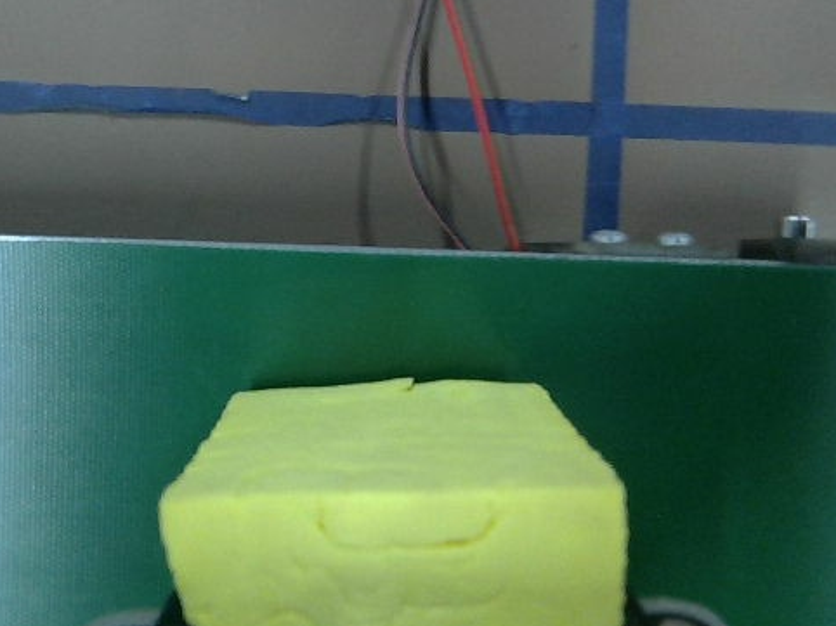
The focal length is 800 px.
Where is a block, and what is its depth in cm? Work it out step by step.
Location: (398, 526)
Endpoints: (160, 528), (627, 528)
Size in the image = 627 - 160 = 467 px
Actual size: about 6.5 cm
Distance from the camera = focal length * actual size / size in the image = 800 * 6.5 / 467 = 11.1 cm
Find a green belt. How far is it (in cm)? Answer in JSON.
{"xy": [292, 351], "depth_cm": 16.8}
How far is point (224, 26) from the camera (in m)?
0.239
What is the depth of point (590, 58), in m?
0.241
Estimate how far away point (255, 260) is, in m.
0.169
